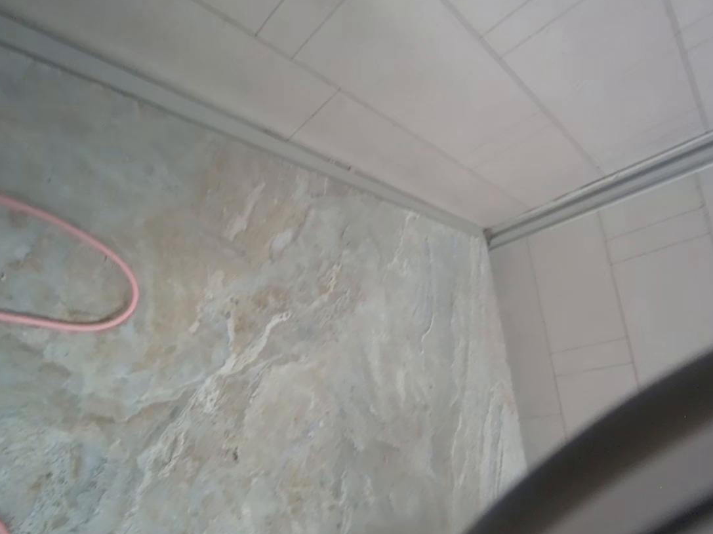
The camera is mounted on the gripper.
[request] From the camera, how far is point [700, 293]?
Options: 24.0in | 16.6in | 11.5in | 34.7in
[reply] 24.0in
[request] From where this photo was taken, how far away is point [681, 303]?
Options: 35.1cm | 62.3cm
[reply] 62.3cm
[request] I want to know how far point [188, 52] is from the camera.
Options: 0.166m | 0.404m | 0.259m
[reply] 0.404m
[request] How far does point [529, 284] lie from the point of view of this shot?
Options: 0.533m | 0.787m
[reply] 0.787m
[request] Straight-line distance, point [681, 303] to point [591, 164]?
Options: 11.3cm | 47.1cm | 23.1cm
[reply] 23.1cm
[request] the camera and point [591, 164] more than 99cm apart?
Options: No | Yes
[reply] No
